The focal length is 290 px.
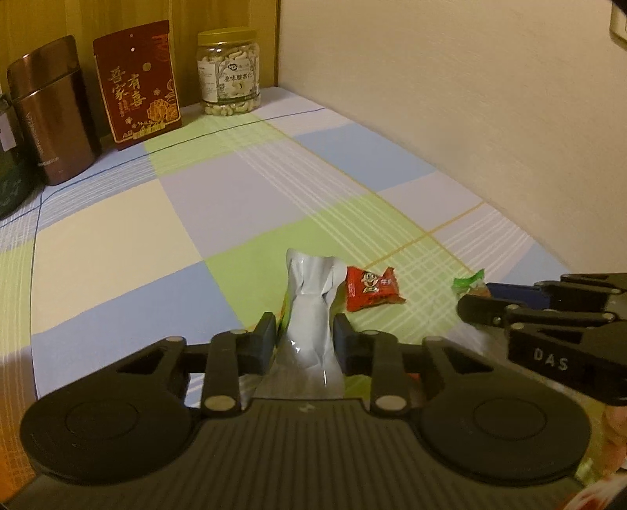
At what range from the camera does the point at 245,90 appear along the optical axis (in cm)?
39.5

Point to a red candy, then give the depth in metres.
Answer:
[370, 288], 0.195 metres

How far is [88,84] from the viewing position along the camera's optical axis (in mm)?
284

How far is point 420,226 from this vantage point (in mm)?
255

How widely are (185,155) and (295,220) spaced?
0.185 m

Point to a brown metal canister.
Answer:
(49,110)

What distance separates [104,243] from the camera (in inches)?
8.81

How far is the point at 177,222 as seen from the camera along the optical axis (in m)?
0.246

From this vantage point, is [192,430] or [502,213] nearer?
[192,430]

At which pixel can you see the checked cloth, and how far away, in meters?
[129, 235], 0.232 meters

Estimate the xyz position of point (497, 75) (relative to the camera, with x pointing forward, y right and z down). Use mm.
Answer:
(217, 202, -180)

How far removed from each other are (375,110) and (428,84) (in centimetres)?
10.1

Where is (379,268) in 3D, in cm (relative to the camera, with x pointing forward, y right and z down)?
(22.0, 5.7, 1.6)

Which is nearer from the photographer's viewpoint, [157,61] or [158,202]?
[158,202]

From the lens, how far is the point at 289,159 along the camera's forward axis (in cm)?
32.6

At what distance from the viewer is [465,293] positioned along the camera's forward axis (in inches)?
7.57

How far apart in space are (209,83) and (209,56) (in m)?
0.044

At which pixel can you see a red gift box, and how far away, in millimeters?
(137, 84), 298 millimeters

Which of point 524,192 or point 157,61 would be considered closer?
point 524,192

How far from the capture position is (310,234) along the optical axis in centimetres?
24.2

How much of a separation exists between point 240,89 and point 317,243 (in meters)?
0.301
